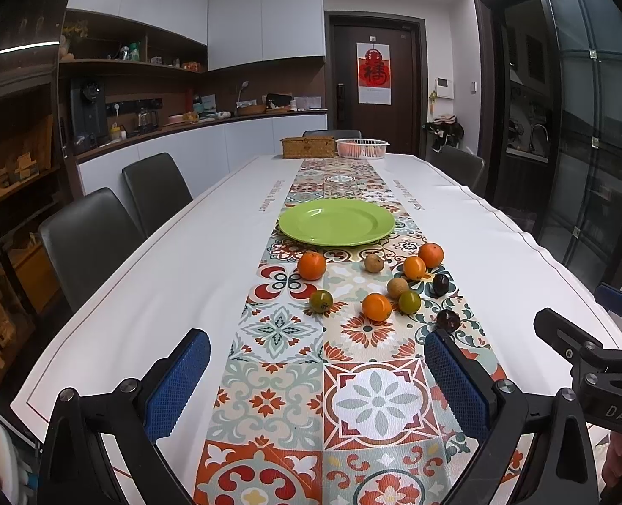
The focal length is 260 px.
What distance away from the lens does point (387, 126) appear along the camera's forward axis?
7.767 ft

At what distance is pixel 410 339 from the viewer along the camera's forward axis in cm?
25.8

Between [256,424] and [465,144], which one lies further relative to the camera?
[465,144]

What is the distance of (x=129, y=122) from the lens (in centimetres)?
128.0

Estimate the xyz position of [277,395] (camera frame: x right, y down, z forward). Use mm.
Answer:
(-31, 130, 209)

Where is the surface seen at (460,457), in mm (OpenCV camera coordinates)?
(120, 166, 134)

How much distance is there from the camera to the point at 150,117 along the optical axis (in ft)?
4.55

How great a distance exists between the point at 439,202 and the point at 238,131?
194.4cm

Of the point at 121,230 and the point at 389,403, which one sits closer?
the point at 389,403

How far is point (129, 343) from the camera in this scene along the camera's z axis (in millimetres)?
256

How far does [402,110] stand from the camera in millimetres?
2270

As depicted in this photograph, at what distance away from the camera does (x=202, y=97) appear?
6.860 feet

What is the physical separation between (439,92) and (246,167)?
212.0cm

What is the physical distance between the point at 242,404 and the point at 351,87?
8.911ft

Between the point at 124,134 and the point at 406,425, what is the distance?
6.062 feet

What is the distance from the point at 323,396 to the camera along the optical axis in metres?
0.21

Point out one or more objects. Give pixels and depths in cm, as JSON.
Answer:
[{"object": "small green fruit", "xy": [321, 301], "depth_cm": 29.2}, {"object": "table", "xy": [109, 317], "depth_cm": 29.6}, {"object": "woven box", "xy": [308, 146], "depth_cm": 118.4}, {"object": "white basket", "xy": [361, 148], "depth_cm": 114.2}, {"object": "empty green plate", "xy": [336, 222], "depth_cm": 51.5}, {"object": "patterned runner", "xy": [278, 393], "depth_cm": 21.2}]

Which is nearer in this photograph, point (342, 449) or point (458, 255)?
point (342, 449)
